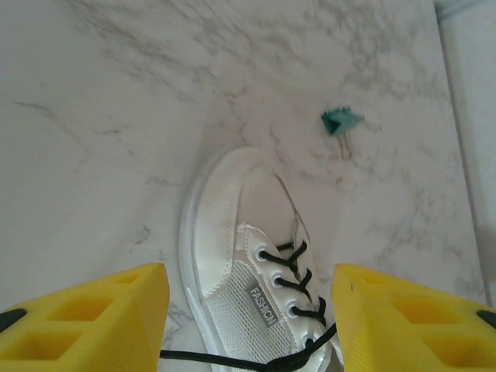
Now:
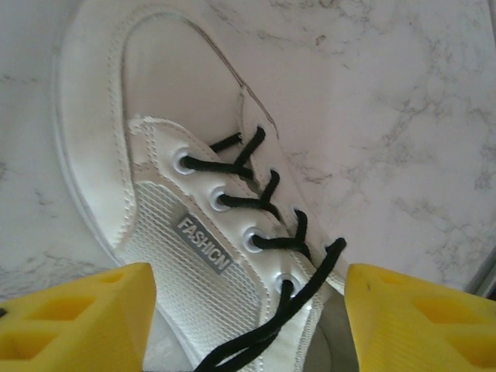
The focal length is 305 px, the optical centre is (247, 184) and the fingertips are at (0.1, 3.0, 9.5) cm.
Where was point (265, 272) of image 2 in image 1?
[297, 331]
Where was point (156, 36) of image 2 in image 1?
[258, 180]
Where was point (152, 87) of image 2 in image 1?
[252, 208]
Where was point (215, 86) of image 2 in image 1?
[283, 212]
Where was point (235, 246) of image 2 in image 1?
[281, 311]
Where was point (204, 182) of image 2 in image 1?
[270, 268]
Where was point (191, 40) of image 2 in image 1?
[275, 184]
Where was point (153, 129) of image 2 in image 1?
[249, 232]
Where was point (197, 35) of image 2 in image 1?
[277, 181]
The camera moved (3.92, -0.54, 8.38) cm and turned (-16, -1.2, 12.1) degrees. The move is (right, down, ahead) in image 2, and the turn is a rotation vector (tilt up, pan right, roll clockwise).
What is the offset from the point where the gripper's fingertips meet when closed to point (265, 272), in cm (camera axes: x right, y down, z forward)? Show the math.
Same point in image 1: (297, 331)
Lens distortion: small
With the camera's turn undone = (297, 331) rotated by (16, 1.2, -12.1) degrees = (318, 224)
Parallax in x = 318 - 265 = 53 px
Pixels from centre = 318 - 247 = 71 px
Depth = (focal length * move right - pixels from centre * move ahead) / parallax = (305 * 3.92 - 71 * 8.38) / 53 = (1195.6 - 594.98) / 53 = 600.62 / 53 = 11.3 cm
Right of the camera = (x - centre x) * depth / focal length = (265 - 247) * 11.3 / 305 = 0.7 cm
Down from the camera = (y - centre y) * depth / focal length = (272 - 184) * 11.3 / 305 = 3.3 cm
From the fingertips = (right, down, depth) - fingertips = (0.7, 3.3, 11.3) - (0.1, 3.0, 9.5) = (0.6, 0.3, 1.8) cm
If I closed now, would that point be between the fingertips? maybe
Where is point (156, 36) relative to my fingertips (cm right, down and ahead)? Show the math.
Same point in image 1: (258, 180)
Lens distortion: small
With the camera's turn undone = (258, 180) rotated by (16, 1.2, -12.1) degrees = (255, 90)
Parallax in x = 255 - 156 = 99 px
Pixels from centre = 255 - 247 = 8 px
Depth = (focal length * move right - pixels from centre * move ahead) / parallax = (305 * 3.92 - 8 * 8.38) / 99 = (1195.6 - 67.04) / 99 = 1128.56 / 99 = 11.4 cm
Right of the camera = (x - centre x) * depth / focal length = (156 - 247) * 11.4 / 305 = -3.4 cm
Down from the camera = (y - centre y) * depth / focal length = (36 - 184) * 11.4 / 305 = -5.5 cm
From the fingertips = (right, down, depth) - fingertips = (-3.4, -5.5, 11.4) - (0.1, 3.0, 9.5) = (-3.5, -8.5, 1.9) cm
If I closed now, would that point be between the fingertips? no
